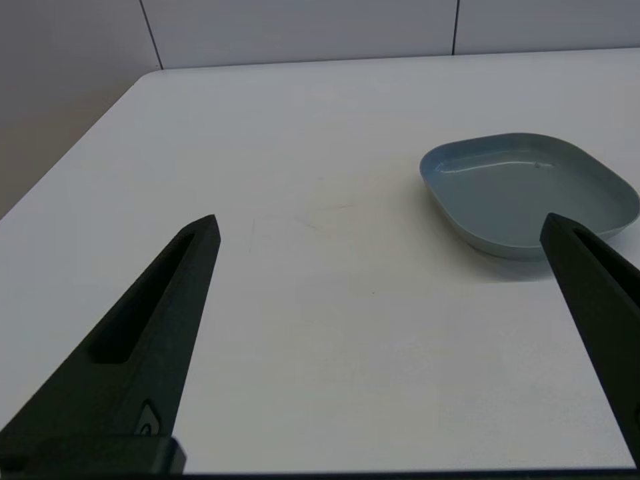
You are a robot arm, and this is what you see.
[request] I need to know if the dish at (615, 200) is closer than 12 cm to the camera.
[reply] no
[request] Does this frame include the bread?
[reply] no
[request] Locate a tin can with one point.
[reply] not in view
